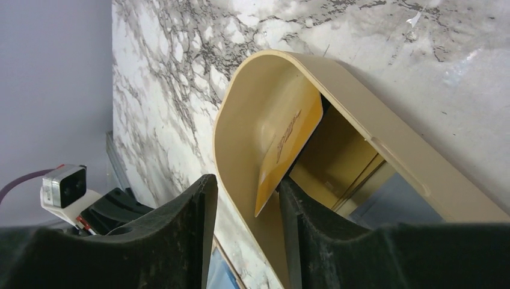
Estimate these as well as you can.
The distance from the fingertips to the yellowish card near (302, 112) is 4.8 cm.
